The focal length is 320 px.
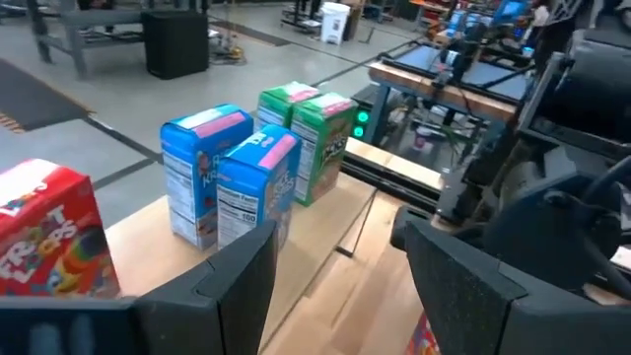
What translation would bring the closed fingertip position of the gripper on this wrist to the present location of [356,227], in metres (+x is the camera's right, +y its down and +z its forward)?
(0.063, 0.070, 0.496)

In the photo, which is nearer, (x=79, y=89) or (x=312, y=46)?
(x=79, y=89)

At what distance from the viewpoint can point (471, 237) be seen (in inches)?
11.44

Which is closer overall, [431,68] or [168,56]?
[431,68]

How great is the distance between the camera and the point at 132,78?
3023 millimetres

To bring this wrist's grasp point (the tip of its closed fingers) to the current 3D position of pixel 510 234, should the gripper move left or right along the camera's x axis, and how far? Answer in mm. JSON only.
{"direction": "right", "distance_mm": 107}

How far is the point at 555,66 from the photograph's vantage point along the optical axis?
0.216m

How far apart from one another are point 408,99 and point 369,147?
1953mm

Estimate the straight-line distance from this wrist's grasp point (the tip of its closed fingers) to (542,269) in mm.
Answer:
153

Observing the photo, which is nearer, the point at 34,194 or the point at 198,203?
the point at 34,194

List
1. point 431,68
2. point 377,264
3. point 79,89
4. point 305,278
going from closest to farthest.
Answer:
1. point 305,278
2. point 377,264
3. point 431,68
4. point 79,89

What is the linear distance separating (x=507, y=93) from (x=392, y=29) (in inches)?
222.12

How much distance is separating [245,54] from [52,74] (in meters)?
2.140

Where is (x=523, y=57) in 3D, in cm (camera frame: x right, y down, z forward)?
(150.1, -89.5, 230.9)

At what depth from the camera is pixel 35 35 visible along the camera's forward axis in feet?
9.530

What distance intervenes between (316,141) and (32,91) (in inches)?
124.02

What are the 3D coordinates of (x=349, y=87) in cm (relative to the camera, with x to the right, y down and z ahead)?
(39.5, -114.8, 394.9)

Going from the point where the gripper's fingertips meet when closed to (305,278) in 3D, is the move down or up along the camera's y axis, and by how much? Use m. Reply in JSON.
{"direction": "down", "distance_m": 0.076}

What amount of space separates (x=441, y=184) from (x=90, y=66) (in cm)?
355.9

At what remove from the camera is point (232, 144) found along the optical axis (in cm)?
28.5

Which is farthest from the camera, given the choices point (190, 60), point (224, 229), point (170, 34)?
point (190, 60)

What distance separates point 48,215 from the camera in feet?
0.589

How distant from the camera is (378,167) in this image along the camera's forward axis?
76.4 cm

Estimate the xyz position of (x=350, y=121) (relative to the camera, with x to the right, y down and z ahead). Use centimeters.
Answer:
(4.0, -7.1, 39.0)

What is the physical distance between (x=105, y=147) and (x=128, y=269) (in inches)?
85.89

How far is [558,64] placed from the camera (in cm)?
21.5

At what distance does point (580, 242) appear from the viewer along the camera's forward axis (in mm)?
176
